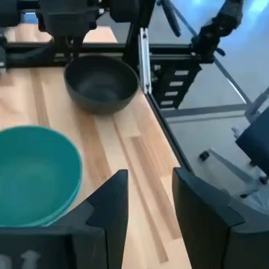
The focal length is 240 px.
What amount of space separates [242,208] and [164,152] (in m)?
0.433

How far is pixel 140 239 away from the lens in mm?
377

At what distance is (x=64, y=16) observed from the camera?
0.261m

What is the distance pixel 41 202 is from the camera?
1.170 ft

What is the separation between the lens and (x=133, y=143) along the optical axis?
495 millimetres

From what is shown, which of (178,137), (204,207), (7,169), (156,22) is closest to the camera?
(204,207)

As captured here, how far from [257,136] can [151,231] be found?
86.6cm

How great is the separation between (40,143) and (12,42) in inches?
13.18

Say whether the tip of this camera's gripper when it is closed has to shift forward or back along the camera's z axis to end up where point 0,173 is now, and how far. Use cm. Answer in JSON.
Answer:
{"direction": "forward", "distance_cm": 24.2}

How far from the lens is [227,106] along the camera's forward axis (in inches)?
81.81

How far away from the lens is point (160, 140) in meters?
0.519

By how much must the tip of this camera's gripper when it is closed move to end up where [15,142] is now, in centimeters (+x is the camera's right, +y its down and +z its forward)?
(-18.7, -0.8, 24.9)

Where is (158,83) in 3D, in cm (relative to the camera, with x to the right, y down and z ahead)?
(7.2, -15.7, 74.8)

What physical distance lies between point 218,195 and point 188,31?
2.976 metres

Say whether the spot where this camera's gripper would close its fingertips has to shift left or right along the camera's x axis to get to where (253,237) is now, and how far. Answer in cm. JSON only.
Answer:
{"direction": "right", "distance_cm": 1.8}

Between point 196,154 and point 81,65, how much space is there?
50.91 inches

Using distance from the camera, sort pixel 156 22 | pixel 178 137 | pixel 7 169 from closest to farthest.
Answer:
pixel 7 169 → pixel 178 137 → pixel 156 22

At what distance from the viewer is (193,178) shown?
93 mm

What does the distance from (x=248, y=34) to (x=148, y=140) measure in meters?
3.269

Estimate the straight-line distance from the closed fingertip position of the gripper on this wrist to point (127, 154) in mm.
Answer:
365

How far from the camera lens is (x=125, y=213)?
0.087 m

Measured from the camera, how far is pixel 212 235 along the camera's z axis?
0.068 metres

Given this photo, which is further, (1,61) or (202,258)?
(1,61)

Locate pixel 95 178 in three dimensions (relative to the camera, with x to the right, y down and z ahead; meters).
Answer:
(-0.069, 0.078, 0.423)

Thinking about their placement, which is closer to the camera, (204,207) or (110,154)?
(204,207)

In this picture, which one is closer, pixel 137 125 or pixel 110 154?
pixel 110 154

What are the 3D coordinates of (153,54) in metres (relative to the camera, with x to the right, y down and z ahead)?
(0.054, -0.232, 0.702)
